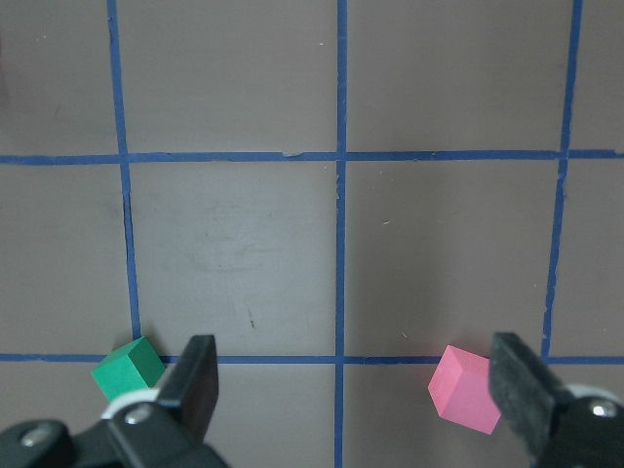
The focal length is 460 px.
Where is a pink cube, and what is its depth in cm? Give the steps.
Location: (458, 385)
Edge pixels: (456, 423), (480, 356)
Apparent span = √((480 - 456)² + (423 - 356)²) = 71 px
True span ≈ 7.9 cm
Depth = focal length · true span / apparent span = 460 · 7.9 / 71 = 51.2 cm
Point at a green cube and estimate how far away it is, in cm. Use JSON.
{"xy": [133, 368], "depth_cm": 48.3}
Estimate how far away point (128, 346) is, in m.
0.517
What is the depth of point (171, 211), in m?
0.508
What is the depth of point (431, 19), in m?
0.468
